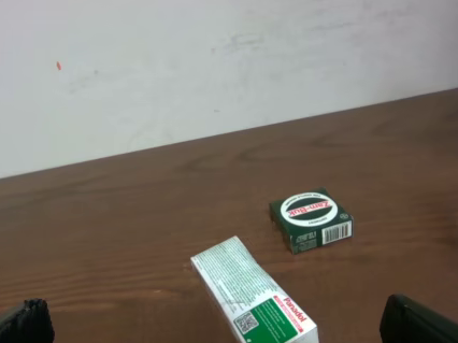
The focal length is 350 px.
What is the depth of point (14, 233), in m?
0.471
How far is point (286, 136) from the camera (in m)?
0.559
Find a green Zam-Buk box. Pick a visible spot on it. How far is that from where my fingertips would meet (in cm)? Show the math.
Where the fingertips would meet: at (204, 314), depth ~ 9.5 cm
Green Zam-Buk box: at (314, 222), depth ~ 33.5 cm
Ahead = object depth - fingertip depth = 33.5 - 9.5 = 24.0 cm
Right of the fingertips ~ 10.3 cm
Down from the fingertips ~ -0.4 cm
Straight-line distance = sqrt(ahead**2 + right**2 + down**2) = sqrt(24.0**2 + 10.3**2 + (-0.4)**2) = 26.1 cm
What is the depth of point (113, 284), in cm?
35.1
